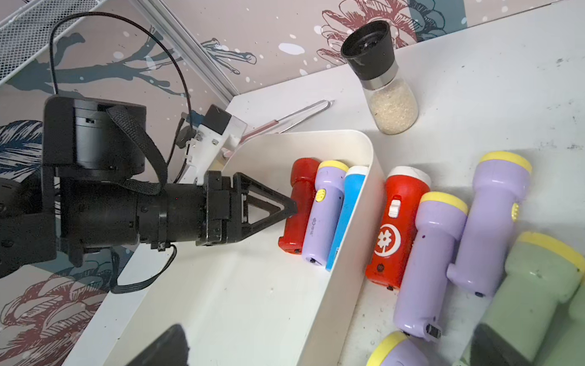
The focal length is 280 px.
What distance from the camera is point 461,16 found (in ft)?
1.456

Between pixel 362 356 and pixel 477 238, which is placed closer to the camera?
pixel 477 238

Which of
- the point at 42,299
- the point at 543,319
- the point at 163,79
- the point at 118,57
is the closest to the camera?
the point at 543,319

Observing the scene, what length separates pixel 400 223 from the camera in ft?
0.901

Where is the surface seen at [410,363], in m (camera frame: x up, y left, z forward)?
(-0.124, -0.088, 0.203)

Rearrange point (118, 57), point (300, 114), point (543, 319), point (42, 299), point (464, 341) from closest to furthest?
point (543, 319) < point (464, 341) < point (300, 114) < point (42, 299) < point (118, 57)

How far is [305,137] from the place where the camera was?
38.6 cm

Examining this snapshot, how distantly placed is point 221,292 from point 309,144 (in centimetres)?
22.9

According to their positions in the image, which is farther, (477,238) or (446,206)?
(446,206)

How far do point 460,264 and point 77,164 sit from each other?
325 millimetres

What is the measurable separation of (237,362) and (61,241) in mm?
209

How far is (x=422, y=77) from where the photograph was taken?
419 millimetres

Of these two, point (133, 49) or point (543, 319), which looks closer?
point (543, 319)

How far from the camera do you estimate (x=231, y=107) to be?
0.783 metres

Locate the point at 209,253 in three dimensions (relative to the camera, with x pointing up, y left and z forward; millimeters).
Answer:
(-95, 117, 434)

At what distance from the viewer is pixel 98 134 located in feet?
0.823

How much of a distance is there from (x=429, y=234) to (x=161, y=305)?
336 mm

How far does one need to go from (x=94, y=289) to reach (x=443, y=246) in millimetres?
690

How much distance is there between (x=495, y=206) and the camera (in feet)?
0.745

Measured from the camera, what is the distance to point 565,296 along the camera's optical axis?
17.2 cm

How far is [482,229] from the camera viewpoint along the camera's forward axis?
0.737 ft

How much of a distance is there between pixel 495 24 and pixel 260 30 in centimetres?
47.4

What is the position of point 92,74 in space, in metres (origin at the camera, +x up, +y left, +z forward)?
(0.213, 0.411, 0.648)
